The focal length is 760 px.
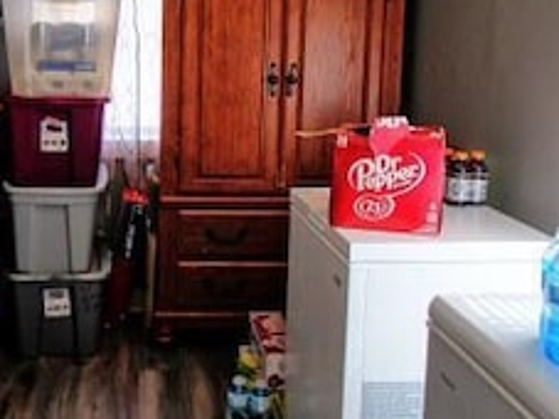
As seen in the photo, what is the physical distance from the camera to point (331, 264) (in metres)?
2.04

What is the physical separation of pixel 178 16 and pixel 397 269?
1.55m

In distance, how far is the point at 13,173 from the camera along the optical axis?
9.66 feet

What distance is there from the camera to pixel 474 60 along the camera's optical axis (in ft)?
8.85

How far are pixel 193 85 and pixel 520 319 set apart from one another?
190cm

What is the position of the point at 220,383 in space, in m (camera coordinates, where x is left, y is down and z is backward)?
(0.24, 0.67, -3.00)

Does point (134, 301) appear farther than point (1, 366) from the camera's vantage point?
Yes

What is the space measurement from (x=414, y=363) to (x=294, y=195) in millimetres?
690

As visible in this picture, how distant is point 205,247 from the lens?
126 inches

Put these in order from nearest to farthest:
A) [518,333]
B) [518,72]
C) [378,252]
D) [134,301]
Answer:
[518,333]
[378,252]
[518,72]
[134,301]

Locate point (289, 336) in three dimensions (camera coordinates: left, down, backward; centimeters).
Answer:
(-2, 40, -247)

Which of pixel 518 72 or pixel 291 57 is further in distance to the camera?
pixel 291 57

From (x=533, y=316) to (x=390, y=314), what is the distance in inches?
20.1

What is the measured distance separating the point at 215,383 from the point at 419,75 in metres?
1.49

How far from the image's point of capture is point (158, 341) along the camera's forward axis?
10.8ft

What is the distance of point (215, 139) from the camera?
3.11m

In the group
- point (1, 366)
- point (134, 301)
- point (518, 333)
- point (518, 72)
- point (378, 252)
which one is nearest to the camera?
point (518, 333)

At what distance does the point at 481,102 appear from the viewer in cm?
264

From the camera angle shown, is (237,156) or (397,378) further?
(237,156)

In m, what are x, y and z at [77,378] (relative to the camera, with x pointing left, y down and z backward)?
(0.80, 0.66, -2.94)

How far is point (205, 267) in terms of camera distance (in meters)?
3.21

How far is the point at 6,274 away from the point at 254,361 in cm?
111

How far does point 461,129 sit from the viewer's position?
2.80 metres
